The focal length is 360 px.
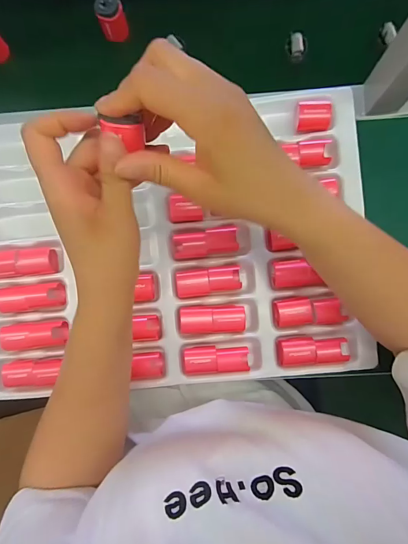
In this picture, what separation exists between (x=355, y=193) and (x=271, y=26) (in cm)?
32.9

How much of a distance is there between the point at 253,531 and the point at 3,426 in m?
0.385

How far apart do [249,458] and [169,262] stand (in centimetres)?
23.4

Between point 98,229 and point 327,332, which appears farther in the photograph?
point 327,332

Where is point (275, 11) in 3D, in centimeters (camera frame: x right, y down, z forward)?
(10.5, -38.2, 56.1)

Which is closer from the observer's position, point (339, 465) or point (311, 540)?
point (311, 540)

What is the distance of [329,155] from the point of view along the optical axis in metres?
0.427

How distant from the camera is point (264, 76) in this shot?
59.7cm

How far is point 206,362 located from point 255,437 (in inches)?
5.17

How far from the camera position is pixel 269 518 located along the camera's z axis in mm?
213

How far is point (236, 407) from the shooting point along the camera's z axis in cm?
32.6

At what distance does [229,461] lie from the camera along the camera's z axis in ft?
0.810

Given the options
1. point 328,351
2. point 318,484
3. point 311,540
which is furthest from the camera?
point 328,351

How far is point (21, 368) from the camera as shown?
39.3 cm

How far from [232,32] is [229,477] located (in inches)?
24.58

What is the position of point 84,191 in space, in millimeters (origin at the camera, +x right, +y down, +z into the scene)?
(-87, -58, 265)

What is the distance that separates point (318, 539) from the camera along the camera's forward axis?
0.662ft

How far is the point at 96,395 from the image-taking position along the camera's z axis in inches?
11.14

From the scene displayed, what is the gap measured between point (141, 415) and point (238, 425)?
0.170 metres

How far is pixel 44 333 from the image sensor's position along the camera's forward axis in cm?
39.5

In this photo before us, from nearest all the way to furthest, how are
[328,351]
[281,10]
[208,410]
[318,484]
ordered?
[318,484] < [208,410] < [328,351] < [281,10]

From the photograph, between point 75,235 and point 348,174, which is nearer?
point 75,235

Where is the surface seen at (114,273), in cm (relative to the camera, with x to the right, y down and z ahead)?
(-6.5, 0.1, 26.1)
